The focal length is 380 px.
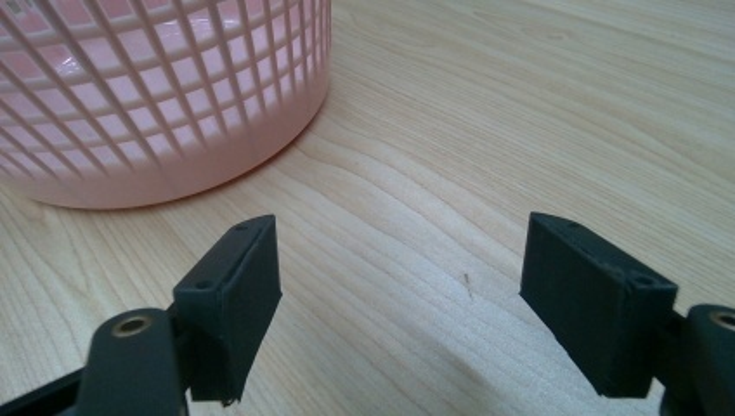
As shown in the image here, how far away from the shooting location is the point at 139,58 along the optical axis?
11.7 cm

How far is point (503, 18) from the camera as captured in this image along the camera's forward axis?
27.4cm

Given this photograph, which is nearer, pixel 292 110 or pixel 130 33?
pixel 130 33

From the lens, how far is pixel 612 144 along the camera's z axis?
189 mm

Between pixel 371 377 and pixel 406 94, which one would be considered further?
pixel 406 94

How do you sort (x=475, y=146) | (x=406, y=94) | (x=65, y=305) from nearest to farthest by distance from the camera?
(x=65, y=305), (x=475, y=146), (x=406, y=94)

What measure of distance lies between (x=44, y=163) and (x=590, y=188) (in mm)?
224

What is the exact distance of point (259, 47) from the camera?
0.467 feet

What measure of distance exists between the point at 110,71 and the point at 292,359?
109 mm

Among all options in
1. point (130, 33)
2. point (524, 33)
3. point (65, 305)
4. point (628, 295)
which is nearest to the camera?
point (628, 295)

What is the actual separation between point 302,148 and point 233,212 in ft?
0.161

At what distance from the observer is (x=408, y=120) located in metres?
0.205

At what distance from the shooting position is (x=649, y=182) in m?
0.173

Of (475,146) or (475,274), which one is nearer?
(475,274)

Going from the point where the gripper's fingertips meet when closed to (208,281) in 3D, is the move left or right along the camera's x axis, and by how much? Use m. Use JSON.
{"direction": "left", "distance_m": 0.037}

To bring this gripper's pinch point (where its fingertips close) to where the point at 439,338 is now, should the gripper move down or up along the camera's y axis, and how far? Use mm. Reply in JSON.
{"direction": "down", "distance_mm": 39}

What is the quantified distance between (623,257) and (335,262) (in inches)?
3.97

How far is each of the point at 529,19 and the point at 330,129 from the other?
0.181 metres

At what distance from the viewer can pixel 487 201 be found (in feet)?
0.553

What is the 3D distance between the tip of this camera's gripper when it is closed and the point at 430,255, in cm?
4.5

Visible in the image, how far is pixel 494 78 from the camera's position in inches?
8.91

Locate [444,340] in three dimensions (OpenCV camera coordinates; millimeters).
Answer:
(27, 46, 131)

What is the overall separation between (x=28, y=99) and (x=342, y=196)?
11.3cm

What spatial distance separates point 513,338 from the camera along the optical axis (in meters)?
0.131

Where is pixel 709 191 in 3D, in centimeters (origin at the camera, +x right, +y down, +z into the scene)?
(15.5, -0.7, 16.9)

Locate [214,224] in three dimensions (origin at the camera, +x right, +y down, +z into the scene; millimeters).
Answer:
(-67, 7, 165)

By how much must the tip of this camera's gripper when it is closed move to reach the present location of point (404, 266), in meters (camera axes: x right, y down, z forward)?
(0.006, 0.017, 0.037)
